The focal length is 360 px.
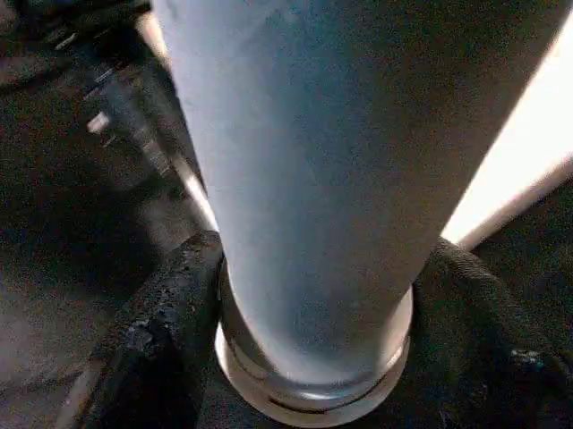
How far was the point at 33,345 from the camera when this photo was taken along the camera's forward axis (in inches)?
5.09

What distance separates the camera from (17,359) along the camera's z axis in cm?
12.6

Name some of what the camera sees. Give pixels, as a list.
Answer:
- tube [304, 179]

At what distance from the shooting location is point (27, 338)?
0.130 metres

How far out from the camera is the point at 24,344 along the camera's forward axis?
0.423 feet
